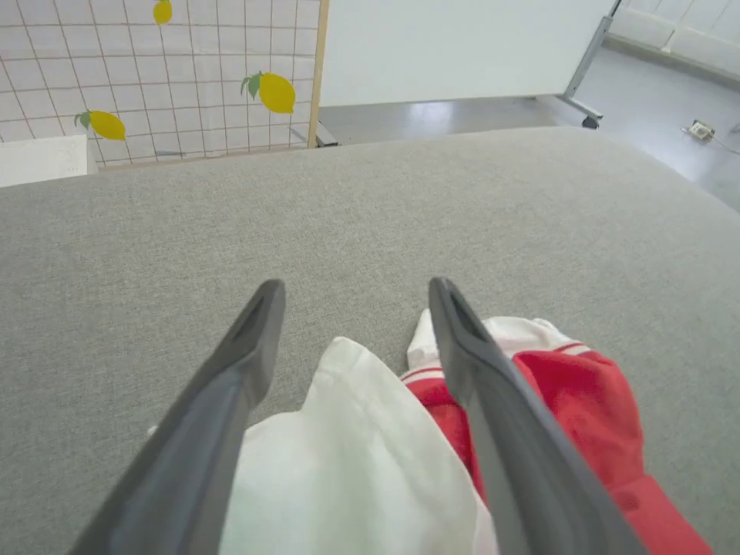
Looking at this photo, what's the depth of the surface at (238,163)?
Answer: about 33.2 cm
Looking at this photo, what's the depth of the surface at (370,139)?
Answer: about 111.9 cm
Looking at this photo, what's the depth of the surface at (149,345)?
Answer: about 18.9 cm
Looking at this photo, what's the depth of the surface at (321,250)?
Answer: about 26.2 cm
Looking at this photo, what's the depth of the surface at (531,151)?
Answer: about 46.3 cm
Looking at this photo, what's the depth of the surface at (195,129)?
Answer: about 76.1 cm
